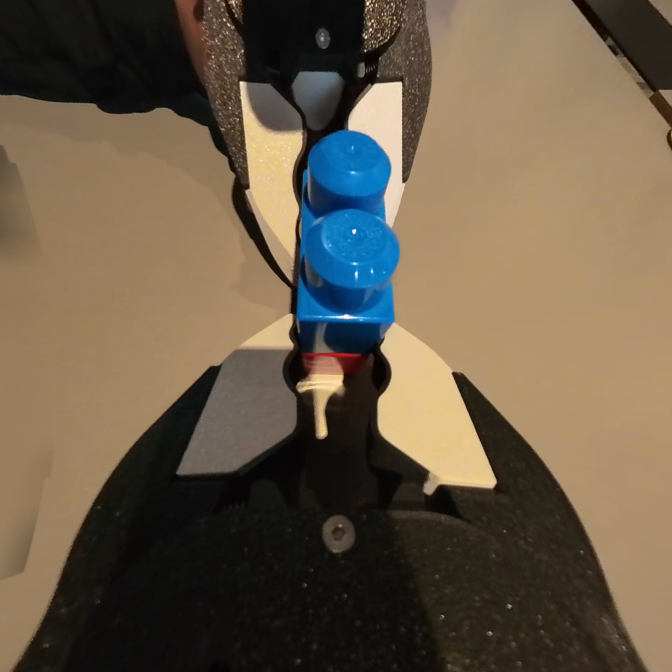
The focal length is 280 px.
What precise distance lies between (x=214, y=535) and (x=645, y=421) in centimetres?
23.5

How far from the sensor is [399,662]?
0.036 metres

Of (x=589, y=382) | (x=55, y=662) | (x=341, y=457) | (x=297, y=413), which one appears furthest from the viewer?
(x=589, y=382)

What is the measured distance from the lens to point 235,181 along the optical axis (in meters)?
0.200

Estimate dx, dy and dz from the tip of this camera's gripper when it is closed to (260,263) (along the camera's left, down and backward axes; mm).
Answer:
(47, -35, -36)

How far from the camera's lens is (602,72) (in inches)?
11.47

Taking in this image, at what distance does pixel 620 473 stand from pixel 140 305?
0.932 ft

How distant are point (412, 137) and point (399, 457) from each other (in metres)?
0.144

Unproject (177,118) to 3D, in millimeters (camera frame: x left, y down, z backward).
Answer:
(120, -166, -215)

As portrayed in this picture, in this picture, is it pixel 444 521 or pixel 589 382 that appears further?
pixel 589 382

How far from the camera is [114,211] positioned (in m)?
0.182

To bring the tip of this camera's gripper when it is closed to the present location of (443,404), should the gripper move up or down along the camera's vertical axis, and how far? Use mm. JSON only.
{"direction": "down", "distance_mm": 30}

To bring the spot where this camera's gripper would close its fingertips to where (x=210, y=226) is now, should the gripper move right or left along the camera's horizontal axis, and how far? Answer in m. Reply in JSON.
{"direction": "left", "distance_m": 0.082}

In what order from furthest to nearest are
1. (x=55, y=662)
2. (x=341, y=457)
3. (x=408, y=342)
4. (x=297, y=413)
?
(x=341, y=457) → (x=408, y=342) → (x=297, y=413) → (x=55, y=662)

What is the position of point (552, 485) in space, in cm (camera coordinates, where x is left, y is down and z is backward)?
(-4.6, 3.2, -6.0)

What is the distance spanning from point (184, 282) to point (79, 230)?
7.6 centimetres

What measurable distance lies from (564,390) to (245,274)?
20.6cm

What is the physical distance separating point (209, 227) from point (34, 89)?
18.0 cm

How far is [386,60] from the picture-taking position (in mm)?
123

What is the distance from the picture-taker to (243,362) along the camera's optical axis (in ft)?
0.303

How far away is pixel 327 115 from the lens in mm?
152

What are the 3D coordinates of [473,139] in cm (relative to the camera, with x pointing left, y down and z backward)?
(-11.7, -16.7, -23.9)

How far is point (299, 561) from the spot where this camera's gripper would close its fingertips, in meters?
0.109

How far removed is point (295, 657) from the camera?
0.037 m

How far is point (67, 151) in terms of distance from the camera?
19.5cm

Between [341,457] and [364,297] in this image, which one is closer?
[364,297]

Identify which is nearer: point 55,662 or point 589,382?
point 55,662
